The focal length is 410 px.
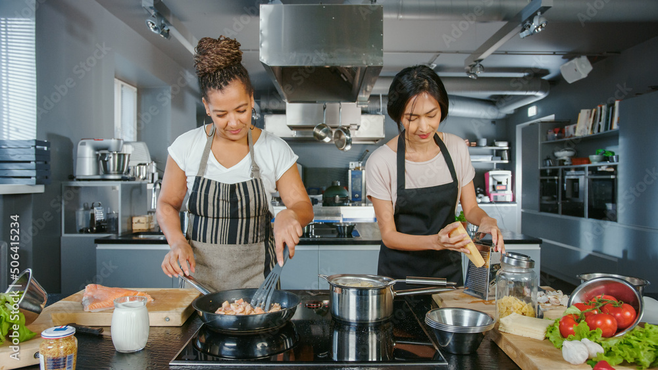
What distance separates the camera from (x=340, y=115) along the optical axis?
5.89 meters

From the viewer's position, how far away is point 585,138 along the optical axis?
6.55m

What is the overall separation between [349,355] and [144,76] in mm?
5459

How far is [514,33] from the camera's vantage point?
3871mm

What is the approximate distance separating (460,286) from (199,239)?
121 cm

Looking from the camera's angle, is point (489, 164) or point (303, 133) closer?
point (303, 133)

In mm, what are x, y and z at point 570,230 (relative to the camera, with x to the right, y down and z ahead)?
(3581, 672, 6074)

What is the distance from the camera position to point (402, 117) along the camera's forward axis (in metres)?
1.89

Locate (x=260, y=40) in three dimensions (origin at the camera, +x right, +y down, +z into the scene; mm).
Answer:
(-460, -979, 2773)

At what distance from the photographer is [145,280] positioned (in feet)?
11.0

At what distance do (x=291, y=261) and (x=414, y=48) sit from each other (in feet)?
12.7

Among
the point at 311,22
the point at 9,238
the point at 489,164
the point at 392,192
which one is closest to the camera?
the point at 392,192

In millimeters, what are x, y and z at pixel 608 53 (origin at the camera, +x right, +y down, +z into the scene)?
(3998, -1883, 5871)

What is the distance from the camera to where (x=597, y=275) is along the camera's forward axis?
4.40 feet

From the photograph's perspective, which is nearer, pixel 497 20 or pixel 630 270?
pixel 497 20

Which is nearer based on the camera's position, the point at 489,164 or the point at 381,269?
the point at 381,269

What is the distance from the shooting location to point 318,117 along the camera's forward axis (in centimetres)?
616

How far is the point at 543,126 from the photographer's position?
23.1 ft

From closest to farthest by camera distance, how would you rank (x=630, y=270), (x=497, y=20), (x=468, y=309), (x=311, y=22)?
1. (x=468, y=309)
2. (x=311, y=22)
3. (x=497, y=20)
4. (x=630, y=270)

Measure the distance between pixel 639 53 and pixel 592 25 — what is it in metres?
1.18

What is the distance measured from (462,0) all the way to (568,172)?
3.90 meters

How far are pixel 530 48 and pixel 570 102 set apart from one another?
73.7 inches

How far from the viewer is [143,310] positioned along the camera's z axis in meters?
1.11
